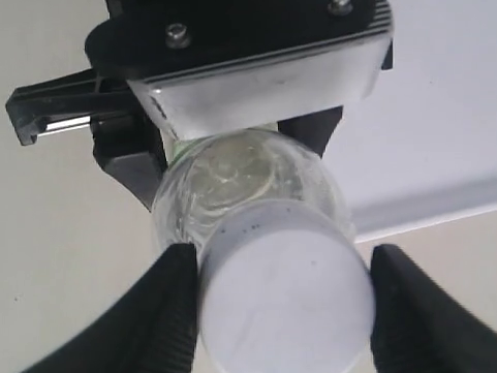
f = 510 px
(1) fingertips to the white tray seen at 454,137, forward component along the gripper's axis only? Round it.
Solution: 24cm
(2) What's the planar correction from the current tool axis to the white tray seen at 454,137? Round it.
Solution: right by 13cm, down by 5cm
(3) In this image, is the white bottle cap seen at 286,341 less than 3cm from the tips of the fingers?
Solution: yes
